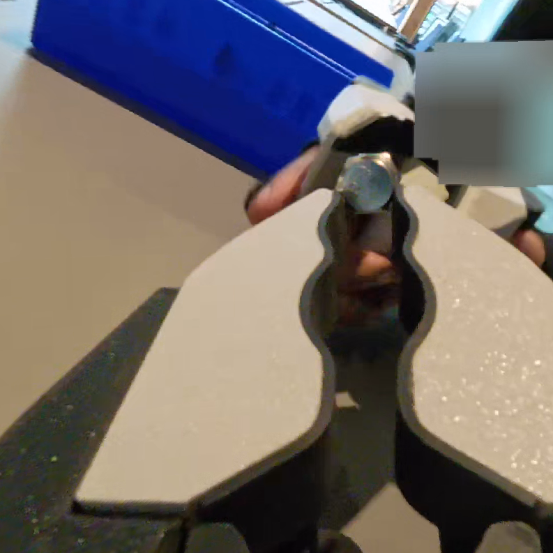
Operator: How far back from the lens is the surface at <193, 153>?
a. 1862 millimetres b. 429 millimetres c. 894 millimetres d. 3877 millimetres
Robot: b
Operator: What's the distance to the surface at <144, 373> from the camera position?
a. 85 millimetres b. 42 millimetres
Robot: a
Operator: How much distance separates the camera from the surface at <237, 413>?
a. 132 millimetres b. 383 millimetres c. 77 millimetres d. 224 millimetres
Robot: c
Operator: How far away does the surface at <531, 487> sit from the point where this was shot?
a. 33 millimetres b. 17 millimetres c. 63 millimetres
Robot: c
